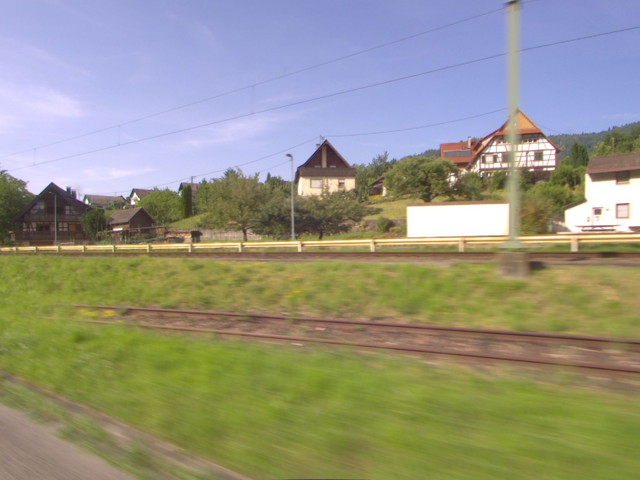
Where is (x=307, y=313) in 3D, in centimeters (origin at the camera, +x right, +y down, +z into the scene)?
(-26, 152, 838)

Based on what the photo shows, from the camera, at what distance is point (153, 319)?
822cm

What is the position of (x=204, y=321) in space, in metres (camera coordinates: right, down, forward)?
(-2.41, 1.62, 8.13)

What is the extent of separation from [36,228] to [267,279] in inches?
2282

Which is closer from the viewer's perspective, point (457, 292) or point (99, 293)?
point (457, 292)

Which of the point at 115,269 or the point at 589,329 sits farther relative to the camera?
the point at 115,269

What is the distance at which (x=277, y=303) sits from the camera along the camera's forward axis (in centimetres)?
911

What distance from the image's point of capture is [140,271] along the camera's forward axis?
41.2 feet

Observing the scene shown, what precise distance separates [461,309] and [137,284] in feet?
29.1

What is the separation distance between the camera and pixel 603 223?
33.5 meters

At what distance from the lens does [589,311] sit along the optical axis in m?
7.02

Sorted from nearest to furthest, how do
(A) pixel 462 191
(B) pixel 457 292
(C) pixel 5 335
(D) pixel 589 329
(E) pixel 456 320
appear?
(C) pixel 5 335, (D) pixel 589 329, (E) pixel 456 320, (B) pixel 457 292, (A) pixel 462 191

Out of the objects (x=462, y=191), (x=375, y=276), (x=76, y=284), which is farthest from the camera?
(x=462, y=191)

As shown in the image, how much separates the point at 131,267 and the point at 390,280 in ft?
28.7

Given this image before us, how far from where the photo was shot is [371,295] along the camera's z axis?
28.5ft

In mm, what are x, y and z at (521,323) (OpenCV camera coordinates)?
(3497, 1388, 6780)

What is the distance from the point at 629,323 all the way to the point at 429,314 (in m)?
3.19

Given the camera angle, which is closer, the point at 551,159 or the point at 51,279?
the point at 51,279

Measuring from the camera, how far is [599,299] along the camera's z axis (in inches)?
283

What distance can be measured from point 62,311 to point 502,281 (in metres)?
9.83

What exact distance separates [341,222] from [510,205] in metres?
29.0

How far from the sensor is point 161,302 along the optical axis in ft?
32.7

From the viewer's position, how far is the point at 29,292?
1169cm
